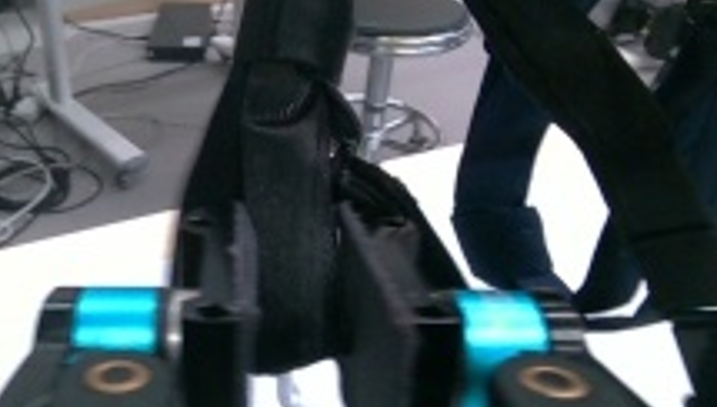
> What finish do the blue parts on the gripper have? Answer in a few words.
Shiny and metallic
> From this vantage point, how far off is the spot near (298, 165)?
8.8 centimeters
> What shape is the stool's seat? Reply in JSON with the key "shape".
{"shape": "round"}
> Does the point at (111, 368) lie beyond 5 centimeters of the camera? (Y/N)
Y
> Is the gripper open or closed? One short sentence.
The gripper is partly open, with a gap between its jaws.
